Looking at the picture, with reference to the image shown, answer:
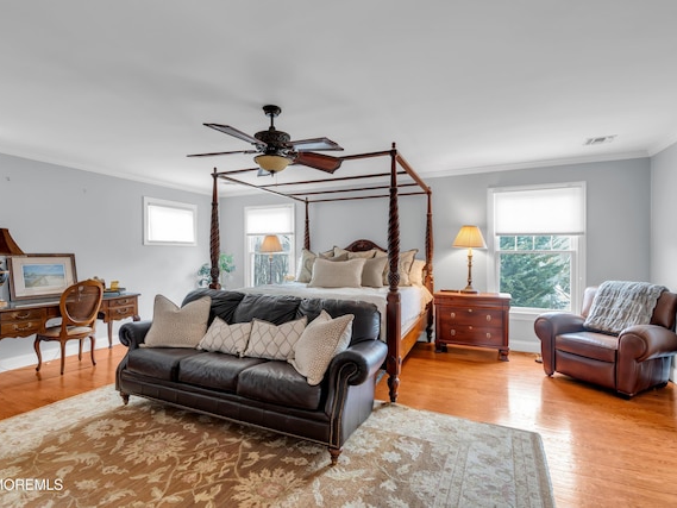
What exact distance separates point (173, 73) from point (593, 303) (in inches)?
183

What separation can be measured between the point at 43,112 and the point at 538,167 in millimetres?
5419

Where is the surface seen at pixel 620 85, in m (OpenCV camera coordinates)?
(2.00, -1.20, 2.64)

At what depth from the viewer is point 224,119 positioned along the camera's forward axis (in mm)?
3168

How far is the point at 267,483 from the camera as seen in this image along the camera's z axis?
6.73ft

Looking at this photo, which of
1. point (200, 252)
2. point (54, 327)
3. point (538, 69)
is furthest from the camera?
point (200, 252)

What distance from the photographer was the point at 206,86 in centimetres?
255

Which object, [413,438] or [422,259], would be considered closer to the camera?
[413,438]

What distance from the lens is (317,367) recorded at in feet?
7.69

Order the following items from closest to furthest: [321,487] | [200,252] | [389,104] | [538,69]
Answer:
1. [321,487]
2. [538,69]
3. [389,104]
4. [200,252]

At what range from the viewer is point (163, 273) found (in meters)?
5.82

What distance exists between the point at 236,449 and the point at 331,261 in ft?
8.94

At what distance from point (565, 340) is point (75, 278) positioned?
19.0 ft

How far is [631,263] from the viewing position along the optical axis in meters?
4.47

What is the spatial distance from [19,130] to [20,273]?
5.53ft

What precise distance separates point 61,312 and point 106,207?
1.78m

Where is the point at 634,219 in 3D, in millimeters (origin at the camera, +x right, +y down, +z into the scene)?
(3532, -411, 4446)

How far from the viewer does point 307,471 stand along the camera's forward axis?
85.5 inches

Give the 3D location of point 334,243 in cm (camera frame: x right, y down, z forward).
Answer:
(-6, -17, 592)

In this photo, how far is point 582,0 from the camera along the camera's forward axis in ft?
5.79

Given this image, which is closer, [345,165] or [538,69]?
[538,69]

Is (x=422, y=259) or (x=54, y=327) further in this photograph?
(x=422, y=259)

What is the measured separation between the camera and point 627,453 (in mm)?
2467
